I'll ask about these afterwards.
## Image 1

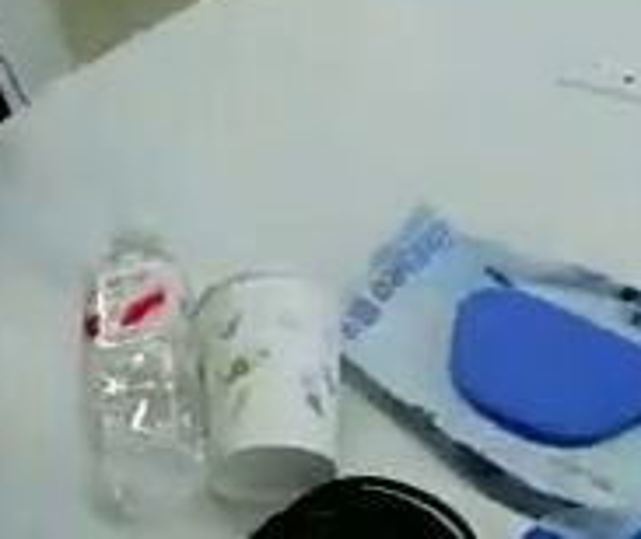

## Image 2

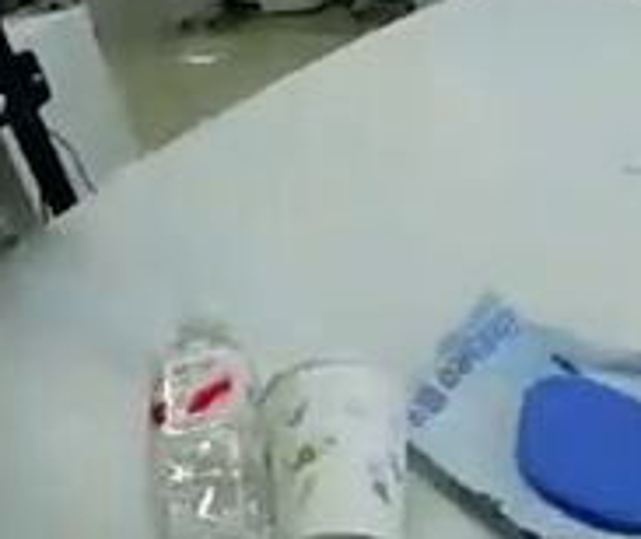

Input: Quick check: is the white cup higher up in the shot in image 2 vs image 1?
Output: No.
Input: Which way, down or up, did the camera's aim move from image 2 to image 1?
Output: Down.
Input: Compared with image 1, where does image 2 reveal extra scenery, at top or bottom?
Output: Top.
